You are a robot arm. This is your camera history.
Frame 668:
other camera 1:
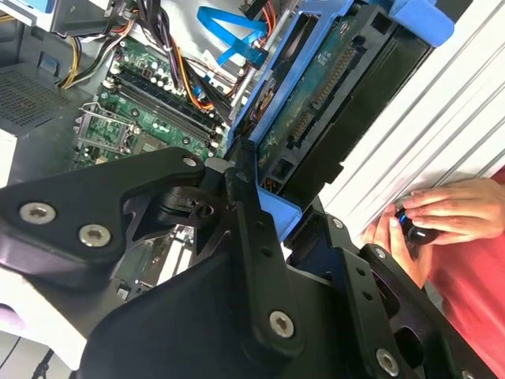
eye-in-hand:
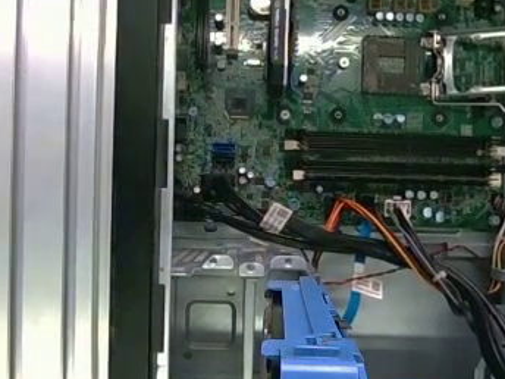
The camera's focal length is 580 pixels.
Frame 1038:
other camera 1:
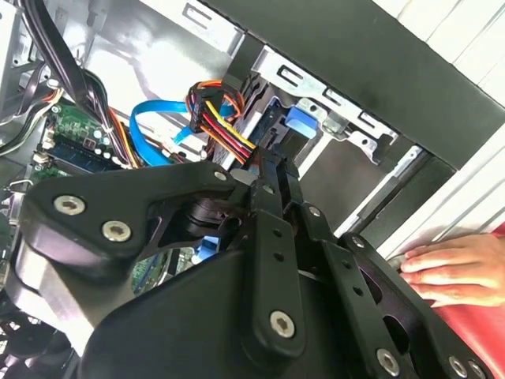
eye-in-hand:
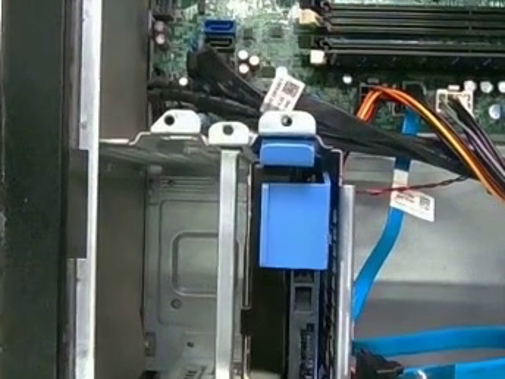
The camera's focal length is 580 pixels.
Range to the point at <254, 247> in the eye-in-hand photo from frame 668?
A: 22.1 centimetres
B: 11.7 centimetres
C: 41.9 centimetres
C: 41.9 centimetres

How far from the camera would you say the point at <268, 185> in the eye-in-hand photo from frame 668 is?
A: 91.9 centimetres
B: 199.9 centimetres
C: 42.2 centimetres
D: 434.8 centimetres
C: 42.2 centimetres

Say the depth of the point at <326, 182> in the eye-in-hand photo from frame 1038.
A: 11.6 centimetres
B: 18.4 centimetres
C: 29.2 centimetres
B: 18.4 centimetres

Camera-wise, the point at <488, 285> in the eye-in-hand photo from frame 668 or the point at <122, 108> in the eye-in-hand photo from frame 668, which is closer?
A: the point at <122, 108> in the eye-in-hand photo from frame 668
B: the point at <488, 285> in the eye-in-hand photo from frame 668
A: the point at <122, 108> in the eye-in-hand photo from frame 668

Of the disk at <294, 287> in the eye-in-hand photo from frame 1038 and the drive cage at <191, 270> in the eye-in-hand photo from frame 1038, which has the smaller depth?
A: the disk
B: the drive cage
A: the disk

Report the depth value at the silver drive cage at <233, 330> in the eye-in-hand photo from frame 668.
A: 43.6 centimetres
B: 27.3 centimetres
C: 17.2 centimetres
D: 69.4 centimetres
A: 43.6 centimetres

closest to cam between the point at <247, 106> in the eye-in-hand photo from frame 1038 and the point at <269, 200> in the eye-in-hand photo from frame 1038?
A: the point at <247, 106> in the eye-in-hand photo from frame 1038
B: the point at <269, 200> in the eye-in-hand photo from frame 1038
B: the point at <269, 200> in the eye-in-hand photo from frame 1038

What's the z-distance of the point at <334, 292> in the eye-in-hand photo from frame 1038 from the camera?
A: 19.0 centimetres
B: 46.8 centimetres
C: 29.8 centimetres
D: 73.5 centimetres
A: 19.0 centimetres

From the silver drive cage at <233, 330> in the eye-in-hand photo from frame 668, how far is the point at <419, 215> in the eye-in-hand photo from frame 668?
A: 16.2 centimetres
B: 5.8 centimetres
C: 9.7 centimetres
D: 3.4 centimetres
A: 16.2 centimetres

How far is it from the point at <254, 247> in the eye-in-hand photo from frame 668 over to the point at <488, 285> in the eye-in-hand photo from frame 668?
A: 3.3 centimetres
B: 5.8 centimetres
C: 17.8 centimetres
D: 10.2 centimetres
C: 17.8 centimetres

